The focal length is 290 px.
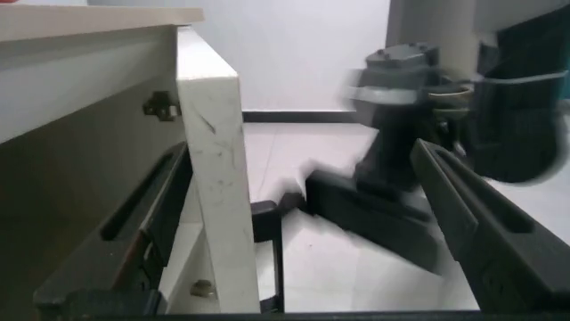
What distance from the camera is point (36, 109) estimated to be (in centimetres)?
22.8

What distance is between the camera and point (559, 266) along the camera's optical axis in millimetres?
66

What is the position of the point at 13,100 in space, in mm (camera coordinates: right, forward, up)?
(-194, 208, 46)

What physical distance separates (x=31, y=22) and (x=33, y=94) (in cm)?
7.0

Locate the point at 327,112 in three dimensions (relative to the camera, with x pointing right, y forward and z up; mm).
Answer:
(224, 1503, 266)

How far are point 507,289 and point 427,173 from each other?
0.050 metres

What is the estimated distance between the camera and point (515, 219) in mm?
81

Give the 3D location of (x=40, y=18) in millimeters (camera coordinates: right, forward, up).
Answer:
(-151, 180, 91)

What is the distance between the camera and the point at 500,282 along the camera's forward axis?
0.243 feet

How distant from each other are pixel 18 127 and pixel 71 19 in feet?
0.298

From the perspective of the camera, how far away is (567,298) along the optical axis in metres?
0.061

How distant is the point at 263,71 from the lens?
1.395 meters

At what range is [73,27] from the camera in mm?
205

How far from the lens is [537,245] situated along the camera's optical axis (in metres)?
0.072

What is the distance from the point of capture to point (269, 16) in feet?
4.258
